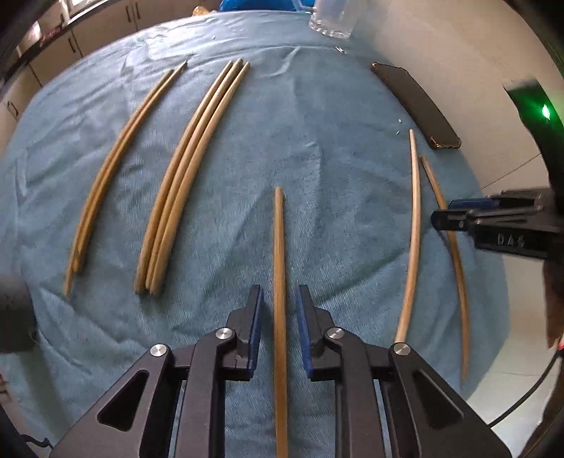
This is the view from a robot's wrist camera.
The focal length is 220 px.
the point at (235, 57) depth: 7.2 inches
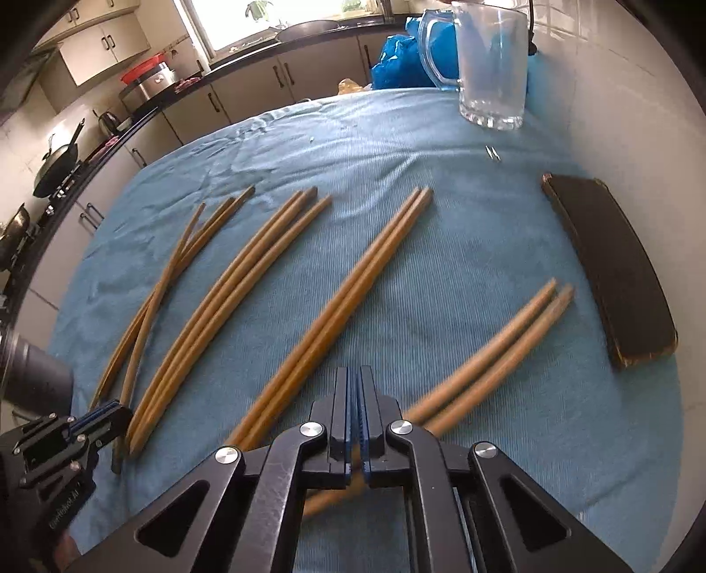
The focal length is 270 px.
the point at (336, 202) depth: 7.4 inches
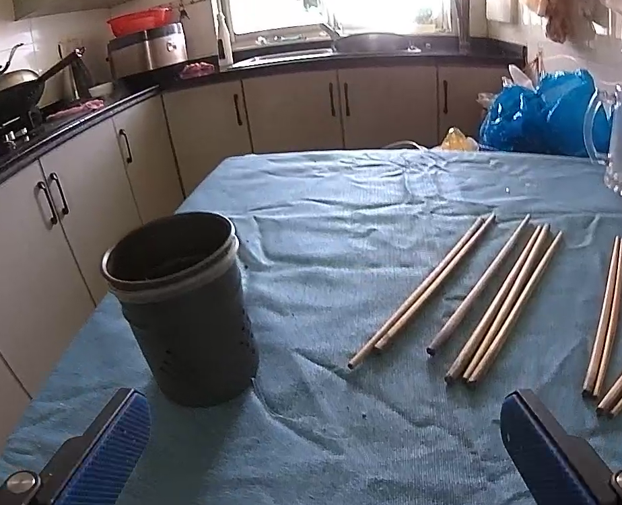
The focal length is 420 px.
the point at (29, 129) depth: 41.0 inches
